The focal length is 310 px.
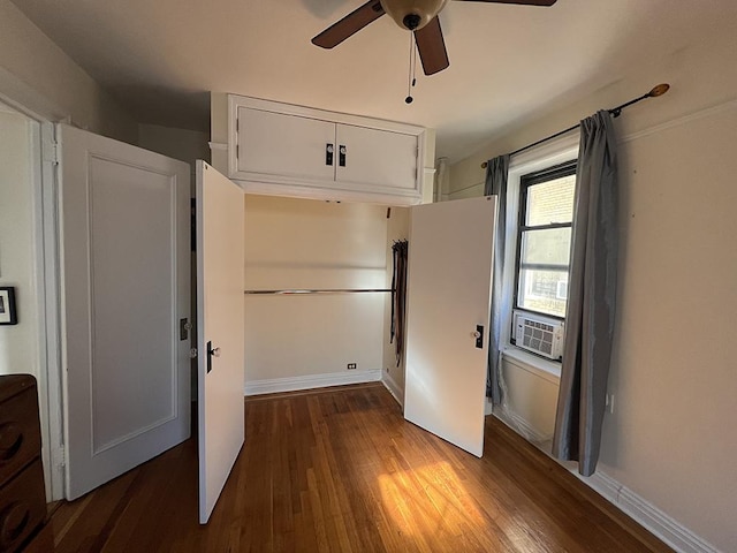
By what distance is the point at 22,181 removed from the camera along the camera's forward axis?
60.9 inches

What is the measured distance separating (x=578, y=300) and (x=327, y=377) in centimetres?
251

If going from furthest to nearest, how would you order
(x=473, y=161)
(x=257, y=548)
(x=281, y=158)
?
(x=473, y=161)
(x=281, y=158)
(x=257, y=548)

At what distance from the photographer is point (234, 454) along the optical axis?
2088mm

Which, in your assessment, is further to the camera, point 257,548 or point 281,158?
point 281,158

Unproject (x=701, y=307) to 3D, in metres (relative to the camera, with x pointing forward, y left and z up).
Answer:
(1.49, -1.62, -0.15)

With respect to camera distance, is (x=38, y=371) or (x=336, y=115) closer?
(x=38, y=371)

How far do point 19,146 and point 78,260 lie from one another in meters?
0.60

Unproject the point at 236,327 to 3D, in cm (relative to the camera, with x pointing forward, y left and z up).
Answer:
(205, 88, -34)

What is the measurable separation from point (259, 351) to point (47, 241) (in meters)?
1.91

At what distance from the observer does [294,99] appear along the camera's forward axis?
214 centimetres

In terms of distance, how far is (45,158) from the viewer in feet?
5.21

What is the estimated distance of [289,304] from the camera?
325 cm

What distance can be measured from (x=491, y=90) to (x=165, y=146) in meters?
2.78

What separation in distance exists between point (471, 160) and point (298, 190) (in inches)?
75.2

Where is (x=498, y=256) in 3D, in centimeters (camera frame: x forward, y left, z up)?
(260, -109, 17)

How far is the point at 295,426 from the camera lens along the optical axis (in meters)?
2.58

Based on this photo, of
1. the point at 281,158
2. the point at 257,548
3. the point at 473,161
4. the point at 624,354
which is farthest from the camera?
the point at 473,161

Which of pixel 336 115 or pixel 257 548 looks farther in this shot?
pixel 336 115

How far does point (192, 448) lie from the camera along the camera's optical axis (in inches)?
89.0

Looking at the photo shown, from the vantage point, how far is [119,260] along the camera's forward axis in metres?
1.88

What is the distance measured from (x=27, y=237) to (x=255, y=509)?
187 cm

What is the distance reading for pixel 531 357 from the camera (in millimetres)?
2531
